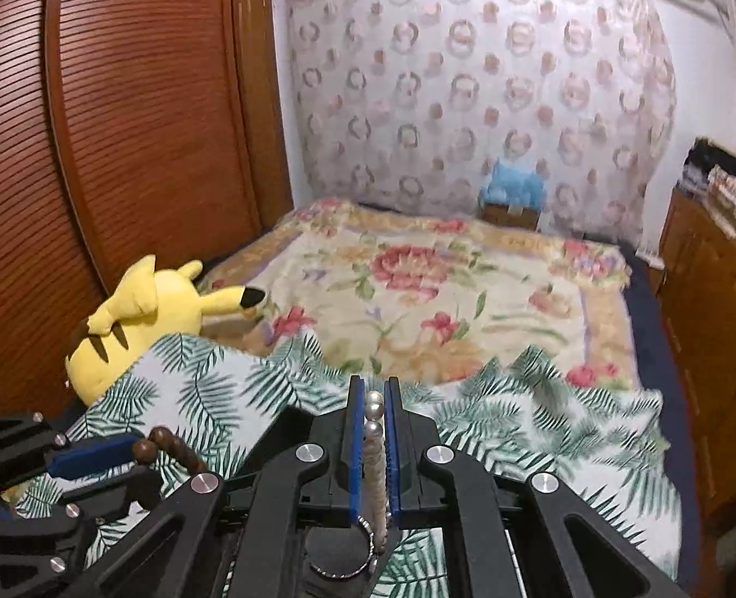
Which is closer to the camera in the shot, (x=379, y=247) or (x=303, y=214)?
(x=379, y=247)

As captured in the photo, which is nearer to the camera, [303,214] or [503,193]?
[303,214]

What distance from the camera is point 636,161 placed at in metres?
1.282

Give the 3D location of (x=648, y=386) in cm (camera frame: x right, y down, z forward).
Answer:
(68.7, 21.1, 59.3)

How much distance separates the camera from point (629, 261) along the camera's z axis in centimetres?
99.5

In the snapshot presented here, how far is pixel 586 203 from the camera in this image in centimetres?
156.3

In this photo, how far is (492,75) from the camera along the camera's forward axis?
143.5 centimetres

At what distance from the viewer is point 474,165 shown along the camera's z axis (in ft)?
5.834

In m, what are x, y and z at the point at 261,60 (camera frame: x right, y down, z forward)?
(-0.676, -1.498, 1.649)

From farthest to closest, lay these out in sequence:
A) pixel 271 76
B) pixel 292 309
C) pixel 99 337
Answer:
pixel 271 76, pixel 292 309, pixel 99 337

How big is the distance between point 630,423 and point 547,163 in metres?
1.564

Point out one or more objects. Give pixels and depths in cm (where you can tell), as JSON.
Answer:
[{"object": "pearl necklace", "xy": [374, 445]}, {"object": "box", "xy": [332, 587], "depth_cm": 18.6}, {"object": "bracelet", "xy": [168, 450]}, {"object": "silver ring", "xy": [340, 557]}]

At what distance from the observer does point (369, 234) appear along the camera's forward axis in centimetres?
129.6

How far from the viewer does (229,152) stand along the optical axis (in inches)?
44.33

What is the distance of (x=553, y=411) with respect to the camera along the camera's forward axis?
0.507 metres

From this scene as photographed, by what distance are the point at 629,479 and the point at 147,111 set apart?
1307 millimetres

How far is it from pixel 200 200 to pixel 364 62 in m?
1.336

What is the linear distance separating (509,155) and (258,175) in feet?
4.392
